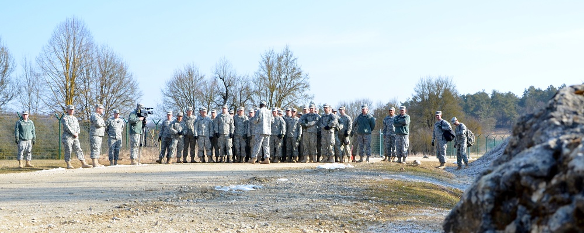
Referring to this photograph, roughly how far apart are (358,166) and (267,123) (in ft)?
12.5

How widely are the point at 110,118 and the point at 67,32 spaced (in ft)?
58.5

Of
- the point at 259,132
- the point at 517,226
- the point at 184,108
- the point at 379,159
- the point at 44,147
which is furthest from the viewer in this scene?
the point at 184,108

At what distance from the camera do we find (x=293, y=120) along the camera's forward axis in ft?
66.2

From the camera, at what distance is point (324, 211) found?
23.6 feet

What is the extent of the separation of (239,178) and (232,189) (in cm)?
203

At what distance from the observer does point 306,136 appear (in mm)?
19875

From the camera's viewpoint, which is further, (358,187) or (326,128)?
(326,128)

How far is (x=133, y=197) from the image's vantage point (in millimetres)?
8406

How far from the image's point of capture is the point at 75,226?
20.0ft

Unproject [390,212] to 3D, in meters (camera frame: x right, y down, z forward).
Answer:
(1.34, 1.31, 7.42)

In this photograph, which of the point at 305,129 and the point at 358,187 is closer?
the point at 358,187

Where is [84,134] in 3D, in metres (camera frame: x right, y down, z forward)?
(-9.34, 0.81, 24.56)

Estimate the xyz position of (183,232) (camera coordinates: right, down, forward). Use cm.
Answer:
(-114, 122, 574)

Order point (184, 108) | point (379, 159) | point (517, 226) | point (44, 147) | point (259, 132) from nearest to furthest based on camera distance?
point (517, 226)
point (259, 132)
point (44, 147)
point (379, 159)
point (184, 108)

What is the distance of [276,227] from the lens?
6.09 metres

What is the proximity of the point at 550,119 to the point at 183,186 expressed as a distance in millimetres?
8104

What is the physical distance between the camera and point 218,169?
14242 millimetres

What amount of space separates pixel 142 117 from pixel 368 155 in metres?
7.98

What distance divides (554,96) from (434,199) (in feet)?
22.2

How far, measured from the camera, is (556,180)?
189cm

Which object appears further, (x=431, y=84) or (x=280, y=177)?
(x=431, y=84)

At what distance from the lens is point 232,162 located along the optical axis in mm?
20141
